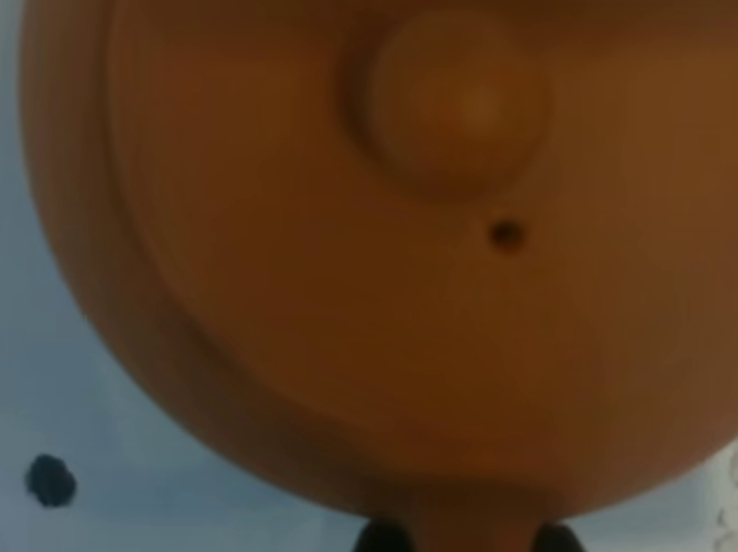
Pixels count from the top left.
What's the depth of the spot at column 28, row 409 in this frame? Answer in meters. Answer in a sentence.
The spot at column 28, row 409 has a depth from the camera of 0.169 meters.
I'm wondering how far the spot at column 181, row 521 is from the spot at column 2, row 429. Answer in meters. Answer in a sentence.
The spot at column 2, row 429 and the spot at column 181, row 521 sit about 0.029 meters from each other.
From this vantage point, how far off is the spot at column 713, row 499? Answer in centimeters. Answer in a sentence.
The spot at column 713, row 499 has a depth from the camera of 16.5 centimeters.
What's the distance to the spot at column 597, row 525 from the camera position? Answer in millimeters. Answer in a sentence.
The spot at column 597, row 525 sits 168 millimeters from the camera.
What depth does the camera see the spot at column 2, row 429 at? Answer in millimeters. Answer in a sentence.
The spot at column 2, row 429 appears at a camera distance of 170 millimeters.
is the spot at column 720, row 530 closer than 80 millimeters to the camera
no
